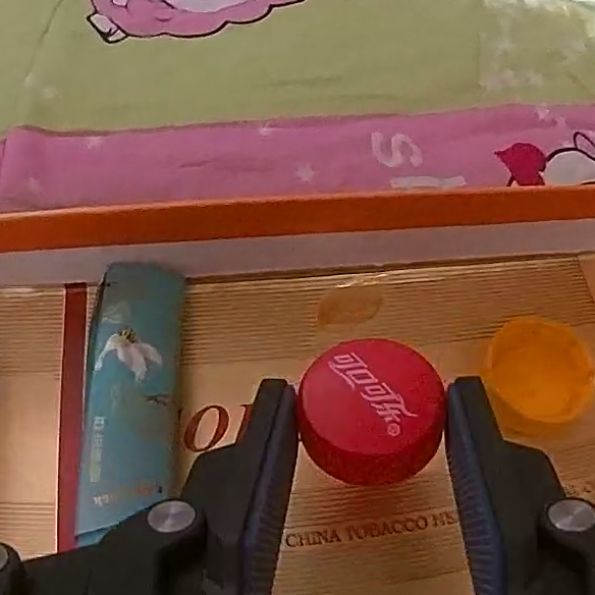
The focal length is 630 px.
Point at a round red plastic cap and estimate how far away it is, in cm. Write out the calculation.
Location: (371, 413)
Edges: (371, 338), (371, 486)
Span in pixels = 486 - 338 = 148 px
Physical span: about 3.0 cm
Depth = focal length * physical span / span in pixels = 630 * 3.0 / 148 = 12.8 cm
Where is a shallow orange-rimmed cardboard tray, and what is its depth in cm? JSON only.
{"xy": [381, 204], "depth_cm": 15.3}
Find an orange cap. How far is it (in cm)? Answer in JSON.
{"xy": [541, 370], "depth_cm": 15.5}
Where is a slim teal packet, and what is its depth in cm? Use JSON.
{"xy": [128, 400], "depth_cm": 13.0}
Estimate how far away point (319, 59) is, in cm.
22.5
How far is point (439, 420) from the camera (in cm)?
11.7
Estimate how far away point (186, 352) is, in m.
0.153
